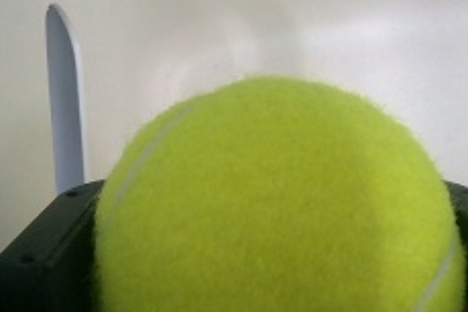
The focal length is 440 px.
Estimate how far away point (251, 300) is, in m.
0.066
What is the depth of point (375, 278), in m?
0.067
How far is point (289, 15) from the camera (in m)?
0.225
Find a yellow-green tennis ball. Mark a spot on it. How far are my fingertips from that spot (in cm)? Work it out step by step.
Where the fingertips would meet: at (268, 243), depth ≈ 11.2 cm
Yellow-green tennis ball: at (279, 257), depth ≈ 6.7 cm
Forward = object depth - fingertip depth = 6.7 - 11.2 = -4.5 cm
Right of the fingertips ≈ -0.2 cm
Down from the fingertips ≈ -0.1 cm
Total distance = √(forward² + right² + down²) = √((-4.5)² + (-0.2)² + (-0.1)²) = 4.5 cm
